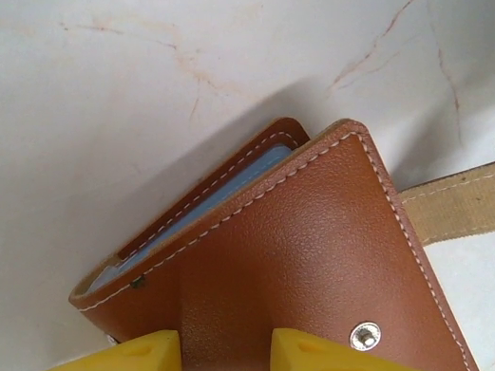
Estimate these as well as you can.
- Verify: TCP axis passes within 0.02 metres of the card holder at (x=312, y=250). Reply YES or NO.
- NO.
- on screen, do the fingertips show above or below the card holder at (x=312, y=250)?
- In the photo, the fingertips are below the card holder at (x=312, y=250).
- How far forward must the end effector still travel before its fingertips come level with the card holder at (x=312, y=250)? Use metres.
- 0.007 metres in the pointing direction.
